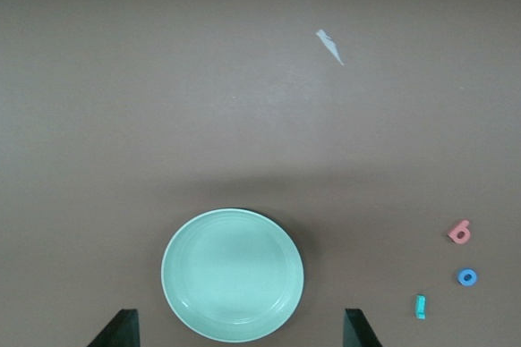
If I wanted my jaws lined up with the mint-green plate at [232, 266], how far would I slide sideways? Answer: left 1.4 inches
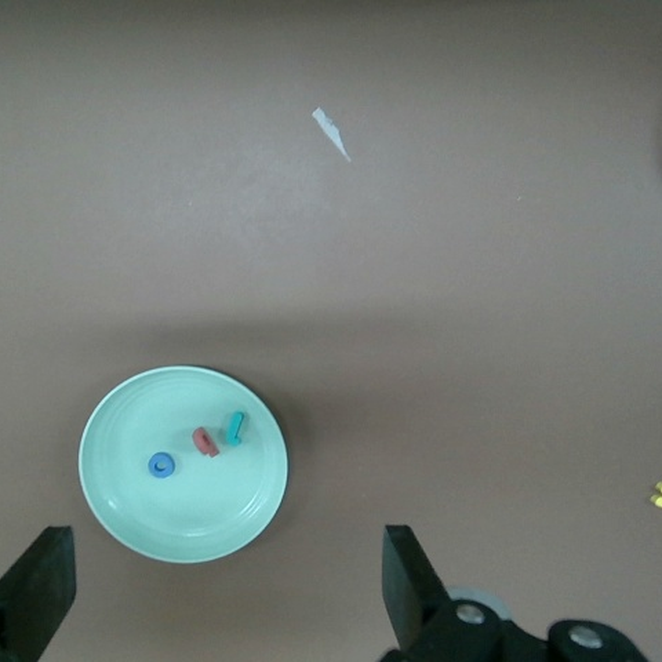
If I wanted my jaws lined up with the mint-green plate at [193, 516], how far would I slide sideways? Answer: left 2.4 inches
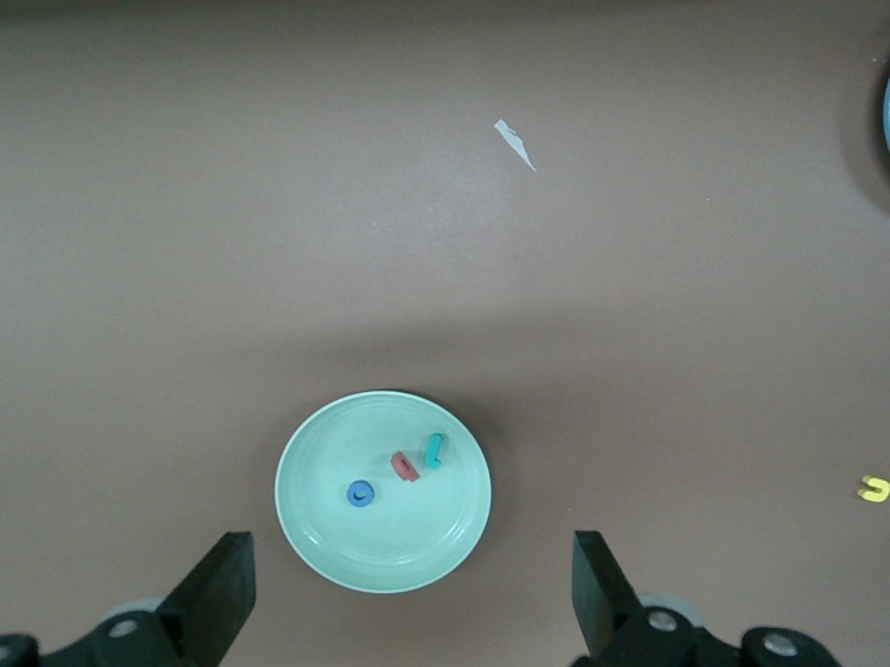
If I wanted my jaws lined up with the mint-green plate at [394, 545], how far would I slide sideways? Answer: left 1.7 inches
